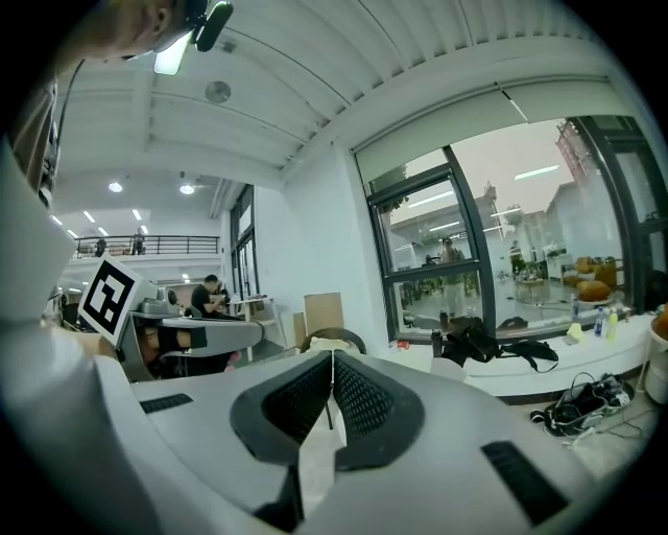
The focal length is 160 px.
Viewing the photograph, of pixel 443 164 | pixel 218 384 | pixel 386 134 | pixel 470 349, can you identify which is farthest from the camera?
pixel 386 134

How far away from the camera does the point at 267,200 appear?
2.640 meters

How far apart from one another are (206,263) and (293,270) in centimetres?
547.5

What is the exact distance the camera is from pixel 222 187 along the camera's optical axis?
430.7 cm

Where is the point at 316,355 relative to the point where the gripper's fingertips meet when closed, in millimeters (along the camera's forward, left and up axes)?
(-6, 5, -4)

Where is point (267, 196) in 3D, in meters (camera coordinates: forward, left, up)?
(2.632, 1.230, 1.403)

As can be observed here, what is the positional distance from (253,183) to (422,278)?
2.446m

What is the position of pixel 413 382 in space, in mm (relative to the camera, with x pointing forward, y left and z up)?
(63, -39, -54)

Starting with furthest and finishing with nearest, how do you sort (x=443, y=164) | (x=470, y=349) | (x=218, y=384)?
(x=443, y=164) → (x=470, y=349) → (x=218, y=384)

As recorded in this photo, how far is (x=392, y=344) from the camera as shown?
142.3 cm

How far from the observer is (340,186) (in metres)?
1.483

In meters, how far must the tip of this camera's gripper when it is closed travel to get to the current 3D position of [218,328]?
0.100

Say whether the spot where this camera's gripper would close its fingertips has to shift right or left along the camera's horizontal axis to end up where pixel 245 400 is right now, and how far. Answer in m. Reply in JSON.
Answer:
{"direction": "left", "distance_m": 0.027}

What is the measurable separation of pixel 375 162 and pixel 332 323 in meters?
1.778

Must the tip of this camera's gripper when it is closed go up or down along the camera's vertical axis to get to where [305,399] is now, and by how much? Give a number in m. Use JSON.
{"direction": "down", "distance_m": 0.019}

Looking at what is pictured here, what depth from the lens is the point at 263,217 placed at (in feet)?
9.103

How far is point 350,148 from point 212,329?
2.111 metres

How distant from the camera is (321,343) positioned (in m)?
1.256

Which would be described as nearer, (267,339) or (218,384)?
(218,384)

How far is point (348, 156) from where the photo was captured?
1502 millimetres

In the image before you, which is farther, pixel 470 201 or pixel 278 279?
pixel 278 279

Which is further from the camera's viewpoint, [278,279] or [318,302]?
[278,279]

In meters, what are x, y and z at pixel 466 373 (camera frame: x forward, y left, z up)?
(0.722, -0.845, -0.646)

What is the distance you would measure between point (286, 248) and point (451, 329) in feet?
7.349

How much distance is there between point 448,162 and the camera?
39.86 inches

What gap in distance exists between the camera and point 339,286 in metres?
1.577

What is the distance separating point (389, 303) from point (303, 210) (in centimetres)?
152.3
